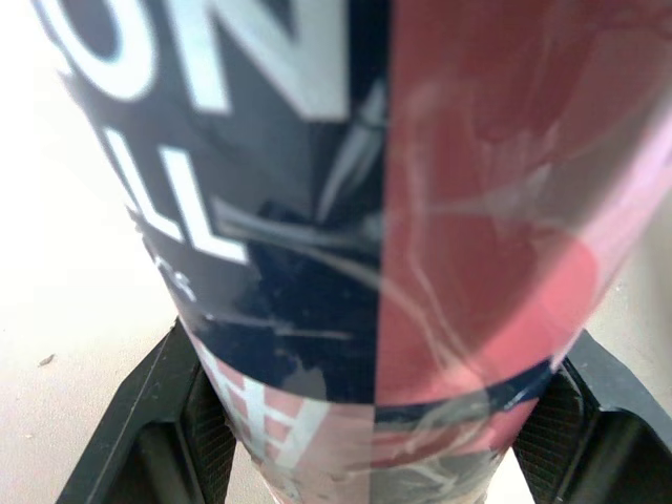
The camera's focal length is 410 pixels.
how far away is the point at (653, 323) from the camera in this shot 4.5 inches
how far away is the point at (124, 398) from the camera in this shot 2.4 inches
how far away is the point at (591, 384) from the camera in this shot 2.4 inches
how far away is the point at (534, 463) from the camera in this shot 2.8 inches
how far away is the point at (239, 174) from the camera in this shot 1.5 inches
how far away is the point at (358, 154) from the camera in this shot 1.3 inches
